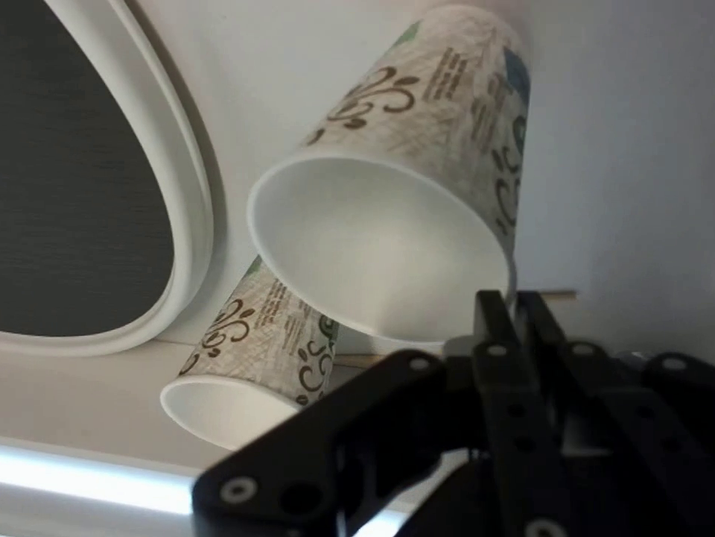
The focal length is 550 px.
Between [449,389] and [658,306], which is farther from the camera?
[658,306]

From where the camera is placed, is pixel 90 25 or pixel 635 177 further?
pixel 635 177

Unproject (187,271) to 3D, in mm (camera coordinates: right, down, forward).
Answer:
(-104, 2, 346)

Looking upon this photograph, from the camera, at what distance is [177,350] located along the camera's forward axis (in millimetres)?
483

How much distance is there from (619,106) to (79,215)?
0.30 m

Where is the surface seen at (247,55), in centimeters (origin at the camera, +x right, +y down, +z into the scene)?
(-5.0, -9.9, 26.0)

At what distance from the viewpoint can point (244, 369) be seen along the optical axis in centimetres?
24.1

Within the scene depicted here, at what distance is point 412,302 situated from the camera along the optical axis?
197 mm

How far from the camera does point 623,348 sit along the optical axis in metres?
0.36

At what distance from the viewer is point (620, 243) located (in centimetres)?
29.3

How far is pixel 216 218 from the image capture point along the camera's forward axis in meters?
0.35

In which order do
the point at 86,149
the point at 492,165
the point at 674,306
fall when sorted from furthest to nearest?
the point at 674,306
the point at 86,149
the point at 492,165

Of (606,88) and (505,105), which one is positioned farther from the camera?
(606,88)

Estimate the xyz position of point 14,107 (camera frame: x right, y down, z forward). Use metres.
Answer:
(-0.170, -0.080, 0.290)

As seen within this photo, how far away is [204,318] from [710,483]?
415 millimetres

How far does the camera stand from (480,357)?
12.3cm

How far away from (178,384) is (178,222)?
94mm

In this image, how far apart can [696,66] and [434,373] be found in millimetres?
187

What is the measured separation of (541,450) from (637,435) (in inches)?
0.69

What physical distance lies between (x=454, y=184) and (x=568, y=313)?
0.24 meters

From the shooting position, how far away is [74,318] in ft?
1.44

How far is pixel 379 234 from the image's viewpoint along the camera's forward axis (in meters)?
0.20

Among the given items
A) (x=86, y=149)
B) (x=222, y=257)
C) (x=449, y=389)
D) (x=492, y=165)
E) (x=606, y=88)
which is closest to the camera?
(x=449, y=389)
